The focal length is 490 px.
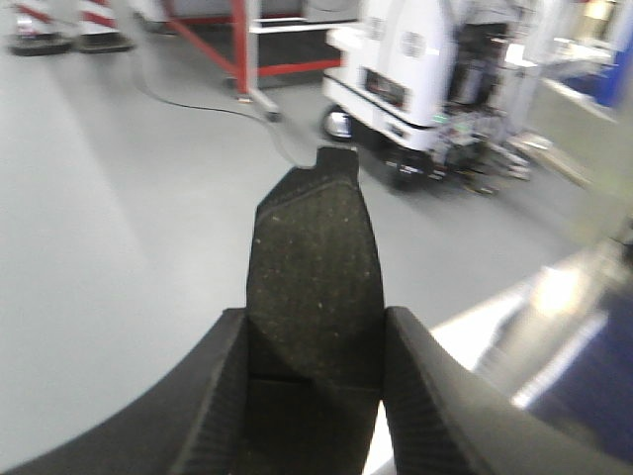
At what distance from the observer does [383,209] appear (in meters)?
2.045

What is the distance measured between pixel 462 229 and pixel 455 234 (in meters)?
0.054

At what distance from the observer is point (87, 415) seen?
120.1 cm

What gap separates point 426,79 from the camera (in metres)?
1.849

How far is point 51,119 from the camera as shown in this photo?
2454 mm

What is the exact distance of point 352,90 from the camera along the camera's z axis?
7.414 feet

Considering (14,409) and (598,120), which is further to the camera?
(14,409)

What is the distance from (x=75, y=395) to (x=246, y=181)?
113.5 cm

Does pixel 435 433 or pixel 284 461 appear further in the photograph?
pixel 284 461

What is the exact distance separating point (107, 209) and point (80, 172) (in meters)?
0.320

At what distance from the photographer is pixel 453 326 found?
0.440 m

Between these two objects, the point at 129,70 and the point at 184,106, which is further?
the point at 129,70

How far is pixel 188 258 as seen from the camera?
1.695 metres

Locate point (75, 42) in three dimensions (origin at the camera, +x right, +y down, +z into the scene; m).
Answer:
(-1.616, -1.220, 3.323)

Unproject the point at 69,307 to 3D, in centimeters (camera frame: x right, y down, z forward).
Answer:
(-73.3, 25.4, 147.2)

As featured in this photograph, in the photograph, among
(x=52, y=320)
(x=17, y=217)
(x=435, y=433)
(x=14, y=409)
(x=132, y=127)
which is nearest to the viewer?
(x=435, y=433)

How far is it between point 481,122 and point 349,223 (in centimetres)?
216.6

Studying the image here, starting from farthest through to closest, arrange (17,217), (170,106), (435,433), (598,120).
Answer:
(170,106) > (17,217) > (598,120) > (435,433)

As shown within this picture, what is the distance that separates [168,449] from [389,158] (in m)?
2.167

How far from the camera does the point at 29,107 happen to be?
2542 millimetres

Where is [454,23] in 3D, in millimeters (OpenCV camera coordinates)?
(497, -712, 1753)

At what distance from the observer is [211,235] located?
5.949 ft
